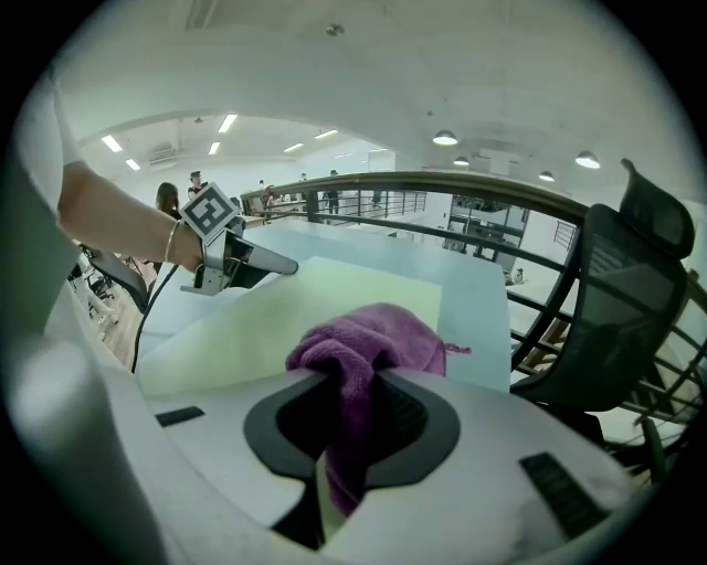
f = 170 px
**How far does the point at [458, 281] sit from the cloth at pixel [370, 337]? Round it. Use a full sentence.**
The direct distance between the cloth at pixel [370, 337] and the point at [458, 281] works out to 35 cm.

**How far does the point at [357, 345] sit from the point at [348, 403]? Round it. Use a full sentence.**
The direct distance between the point at [348, 403] and the point at [357, 345] works out to 3 cm.

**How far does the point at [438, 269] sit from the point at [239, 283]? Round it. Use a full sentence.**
The direct distance between the point at [239, 283] and the point at [438, 269] works out to 45 cm.

